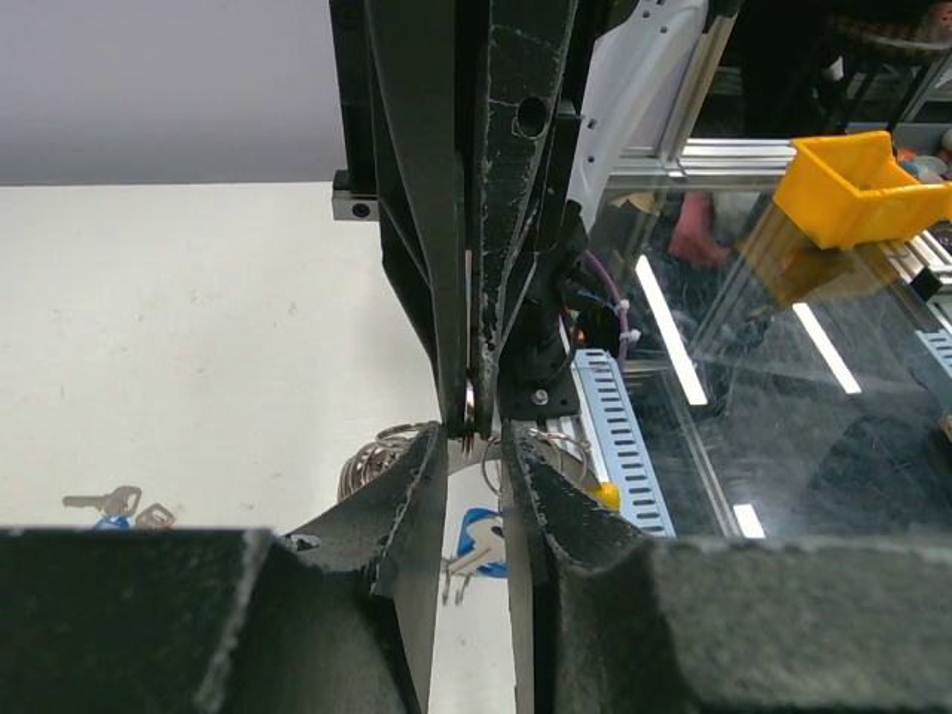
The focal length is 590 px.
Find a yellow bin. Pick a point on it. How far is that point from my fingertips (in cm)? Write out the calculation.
Where the fingertips would meet: pixel (477, 433), depth ≈ 14.9 cm
Yellow bin: pixel (844, 192), depth ≈ 62.9 cm
Ahead = object depth − fingertip depth = 62.9 − 14.9 = 48.0 cm
Right of the fingertips ≈ 40.1 cm
Down from the fingertips ≈ -20.4 cm
Distance = √(ahead² + right² + down²) = √(48.0² + 40.1² + (-20.4)²) = 65.8 cm
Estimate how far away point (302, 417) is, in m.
0.48
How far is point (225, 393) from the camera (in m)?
0.48
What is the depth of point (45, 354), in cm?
49.4
